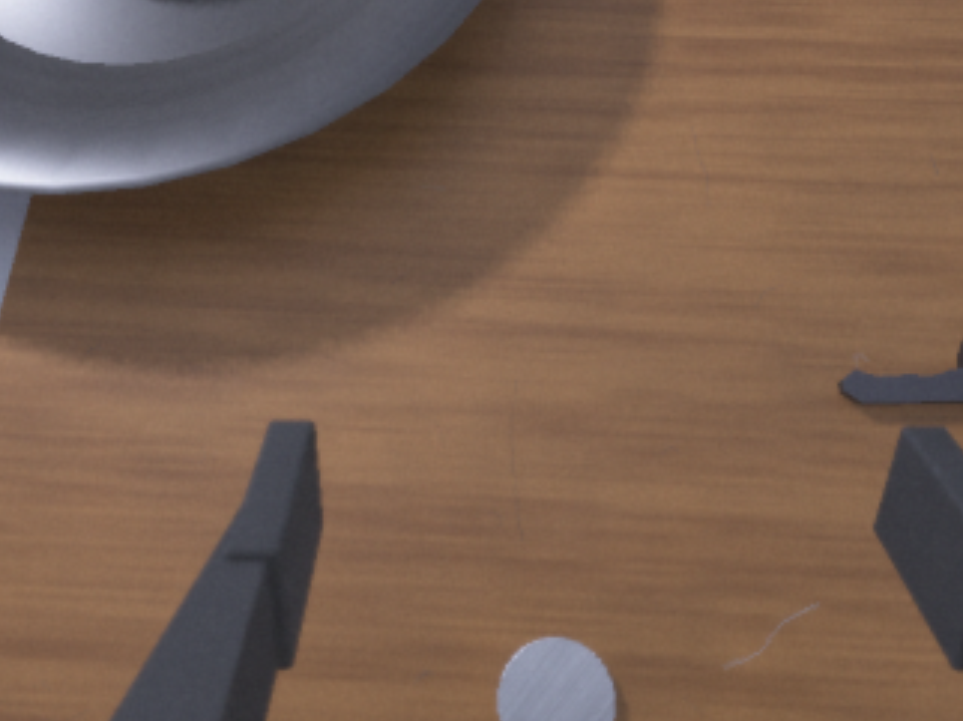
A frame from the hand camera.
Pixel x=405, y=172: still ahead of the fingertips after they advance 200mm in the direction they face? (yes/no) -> no
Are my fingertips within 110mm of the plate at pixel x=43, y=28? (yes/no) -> no
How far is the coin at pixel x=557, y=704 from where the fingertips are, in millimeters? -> ~55mm
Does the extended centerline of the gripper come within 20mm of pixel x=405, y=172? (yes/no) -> no
